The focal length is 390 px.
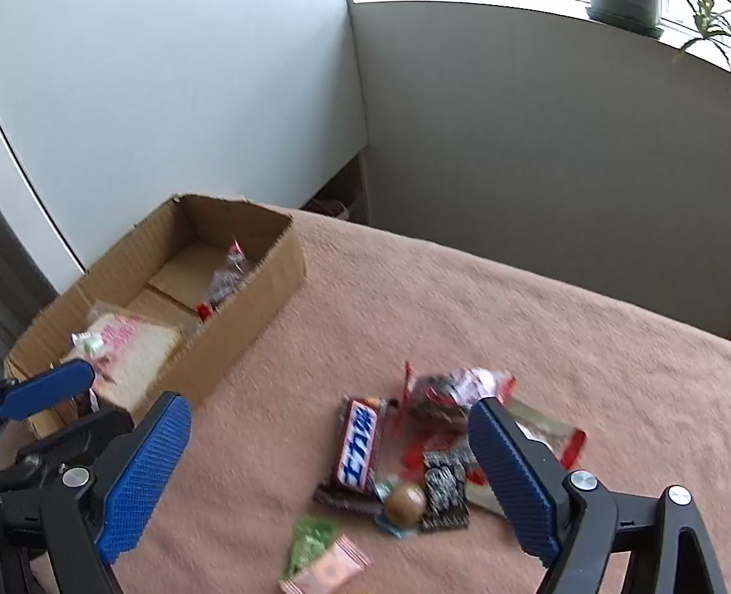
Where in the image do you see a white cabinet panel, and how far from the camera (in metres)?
(167, 54), 0.328 metres

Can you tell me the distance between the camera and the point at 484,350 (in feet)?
0.903

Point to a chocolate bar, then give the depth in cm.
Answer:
[358, 449], 21.6 cm

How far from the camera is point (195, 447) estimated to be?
237mm

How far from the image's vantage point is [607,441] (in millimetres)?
213

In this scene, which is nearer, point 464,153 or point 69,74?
point 69,74

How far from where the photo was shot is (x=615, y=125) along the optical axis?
0.508 meters

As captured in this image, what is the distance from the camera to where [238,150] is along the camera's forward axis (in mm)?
483

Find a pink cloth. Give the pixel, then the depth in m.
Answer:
(606, 349), 0.262 m

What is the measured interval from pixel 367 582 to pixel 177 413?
6.25 inches

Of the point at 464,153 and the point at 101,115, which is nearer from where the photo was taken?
the point at 101,115

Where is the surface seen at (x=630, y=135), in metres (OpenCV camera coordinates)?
(0.462, -0.269, 0.504)

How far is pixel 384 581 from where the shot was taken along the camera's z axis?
0.174 metres

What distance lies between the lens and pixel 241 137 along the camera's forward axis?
1.574ft

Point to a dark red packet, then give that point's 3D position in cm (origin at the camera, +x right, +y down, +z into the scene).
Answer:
(224, 280), at (-10.5, -1.3, 27.6)

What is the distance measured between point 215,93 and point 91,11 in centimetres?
20.3

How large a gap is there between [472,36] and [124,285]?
63.8 cm

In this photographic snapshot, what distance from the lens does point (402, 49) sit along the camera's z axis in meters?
0.604

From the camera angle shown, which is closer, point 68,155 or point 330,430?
point 330,430

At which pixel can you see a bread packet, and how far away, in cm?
[133, 345], 25.4 cm

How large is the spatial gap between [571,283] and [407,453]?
2.295ft

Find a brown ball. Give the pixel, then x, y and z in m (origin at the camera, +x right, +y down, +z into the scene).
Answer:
(405,502), at (0.025, 0.115, 0.195)

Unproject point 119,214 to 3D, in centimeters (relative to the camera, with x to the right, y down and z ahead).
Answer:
(-26.4, -9.0, 35.0)
